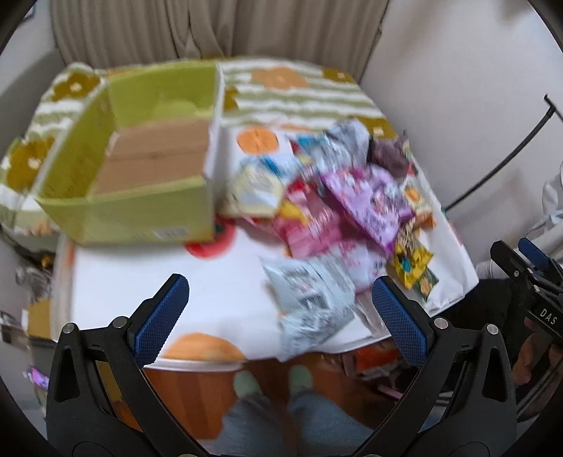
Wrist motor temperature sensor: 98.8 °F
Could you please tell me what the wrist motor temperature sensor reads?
98.8 °F
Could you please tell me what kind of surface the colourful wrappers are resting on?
A white table with coloured dots
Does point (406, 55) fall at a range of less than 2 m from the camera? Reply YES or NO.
YES
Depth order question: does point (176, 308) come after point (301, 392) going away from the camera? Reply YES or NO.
NO
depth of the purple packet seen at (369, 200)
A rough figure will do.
0.25 m
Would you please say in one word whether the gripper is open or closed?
Open
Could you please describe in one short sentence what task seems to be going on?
The gripper seems to be picking up crumpled wrappers from the table, perhaps to put them in the box.
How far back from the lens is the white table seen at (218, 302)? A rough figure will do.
0.23 m
